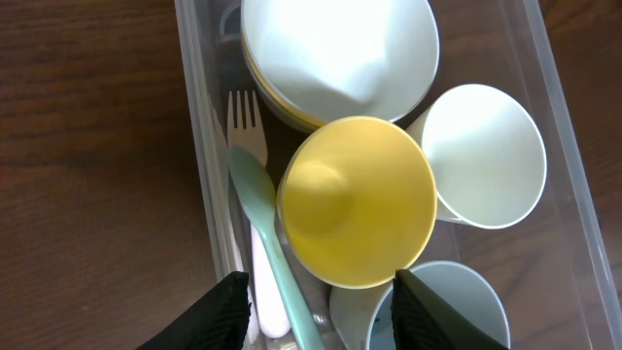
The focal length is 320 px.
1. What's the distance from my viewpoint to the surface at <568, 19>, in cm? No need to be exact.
32 centimetres from the camera.
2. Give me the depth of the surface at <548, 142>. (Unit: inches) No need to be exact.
12 inches, roughly.
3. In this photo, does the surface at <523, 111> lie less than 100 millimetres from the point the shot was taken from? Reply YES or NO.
NO
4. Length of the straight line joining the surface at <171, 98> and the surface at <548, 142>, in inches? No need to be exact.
I get 13 inches.
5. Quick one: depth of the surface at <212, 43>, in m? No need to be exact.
It's 0.22 metres away.
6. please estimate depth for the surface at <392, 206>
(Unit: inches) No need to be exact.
It's roughly 6 inches from the lens.
